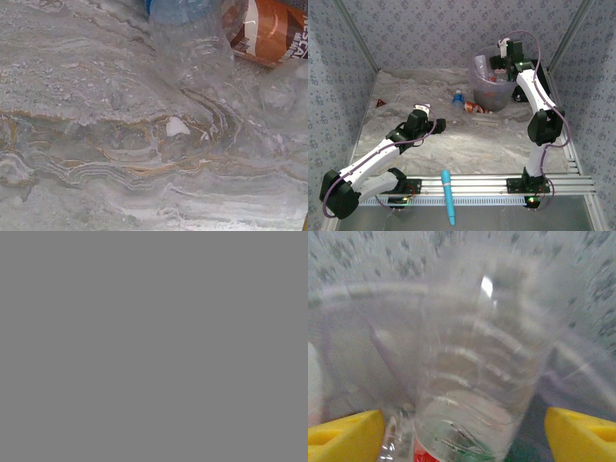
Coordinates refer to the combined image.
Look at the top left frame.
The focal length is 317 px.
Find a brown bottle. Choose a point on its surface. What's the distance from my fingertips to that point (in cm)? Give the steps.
Where the fingertips would meet: at (142, 229), depth ≈ 9.3 cm
Brown bottle: at (271, 30), depth ≈ 27.3 cm
Forward = object depth − fingertip depth = 27.3 − 9.3 = 18.0 cm
Right of the fingertips ≈ 11.4 cm
Down from the fingertips ≈ -10.5 cm
Straight-line distance = √(forward² + right² + down²) = √(18.0² + 11.4² + (-10.5)²) = 23.8 cm
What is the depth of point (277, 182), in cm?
28.1
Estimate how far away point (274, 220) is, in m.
0.266
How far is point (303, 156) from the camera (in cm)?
29.9
